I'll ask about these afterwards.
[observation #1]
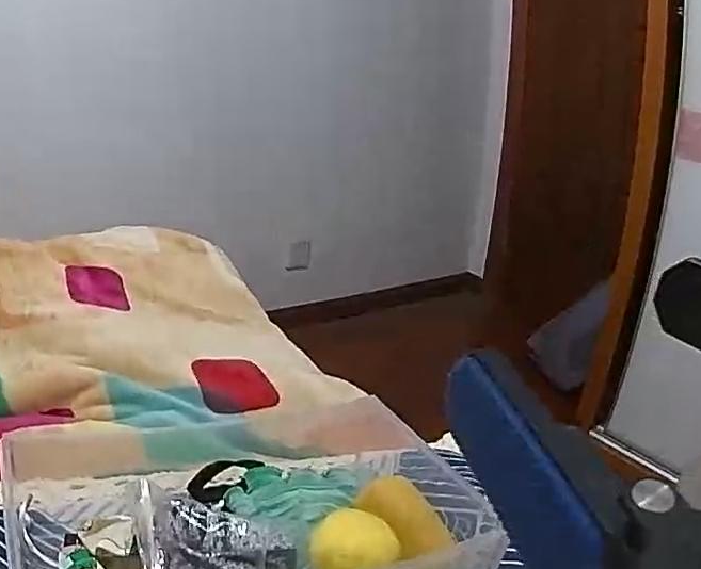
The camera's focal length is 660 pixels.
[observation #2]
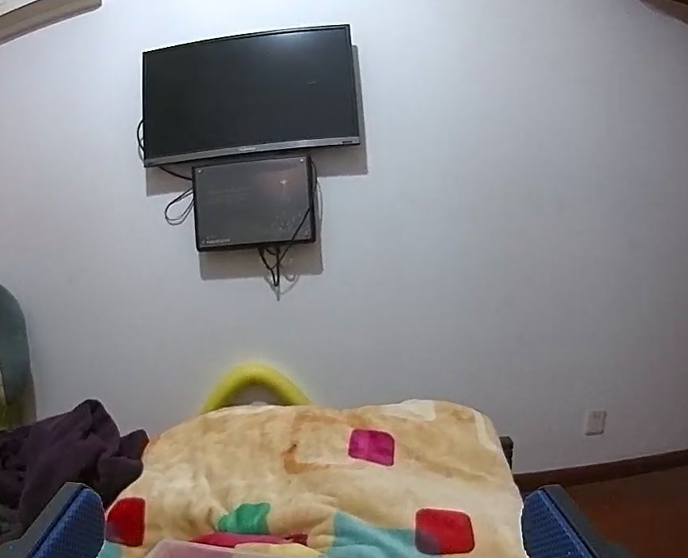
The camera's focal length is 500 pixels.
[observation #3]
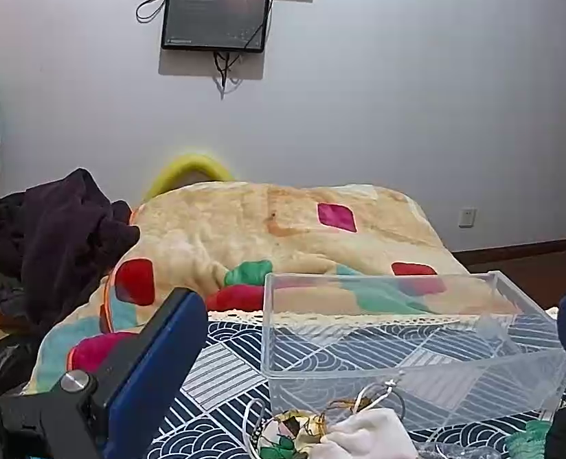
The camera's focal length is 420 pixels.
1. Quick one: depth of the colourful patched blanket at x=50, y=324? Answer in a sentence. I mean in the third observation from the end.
Along the camera's viewing axis, the colourful patched blanket at x=50, y=324 is 74.1 centimeters out.
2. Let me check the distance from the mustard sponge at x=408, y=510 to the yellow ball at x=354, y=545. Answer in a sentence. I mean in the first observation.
The distance separating the mustard sponge at x=408, y=510 and the yellow ball at x=354, y=545 is roughly 4.4 centimeters.
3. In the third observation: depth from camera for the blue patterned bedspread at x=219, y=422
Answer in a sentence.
The blue patterned bedspread at x=219, y=422 is at a depth of 32.0 centimeters.
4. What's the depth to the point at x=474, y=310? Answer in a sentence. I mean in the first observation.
The depth of the point at x=474, y=310 is 253.8 centimeters.
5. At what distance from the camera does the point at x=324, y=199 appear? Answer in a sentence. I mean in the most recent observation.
The camera is separated from the point at x=324, y=199 by 98.5 centimeters.
